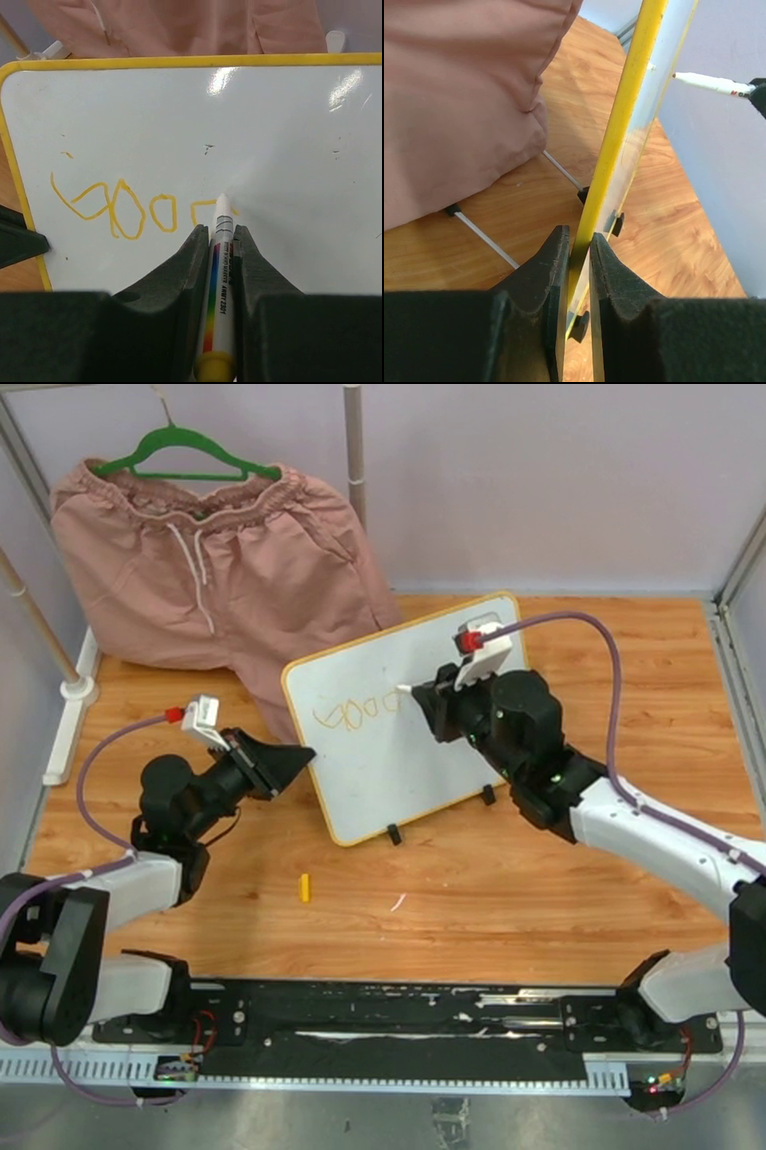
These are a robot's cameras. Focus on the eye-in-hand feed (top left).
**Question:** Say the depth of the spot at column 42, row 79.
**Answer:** 21.0 cm

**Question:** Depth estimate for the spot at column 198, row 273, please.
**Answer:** 9.6 cm

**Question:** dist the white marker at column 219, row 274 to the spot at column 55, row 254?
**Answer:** 19.0 cm

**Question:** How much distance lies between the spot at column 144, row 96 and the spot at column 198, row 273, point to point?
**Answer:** 12.8 cm

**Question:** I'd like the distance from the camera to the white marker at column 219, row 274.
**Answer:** 10.7 cm

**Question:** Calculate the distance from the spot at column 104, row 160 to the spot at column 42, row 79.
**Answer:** 5.7 cm

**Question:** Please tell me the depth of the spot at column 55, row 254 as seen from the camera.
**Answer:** 26.3 cm

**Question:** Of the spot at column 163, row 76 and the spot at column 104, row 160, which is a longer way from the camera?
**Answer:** The spot at column 104, row 160

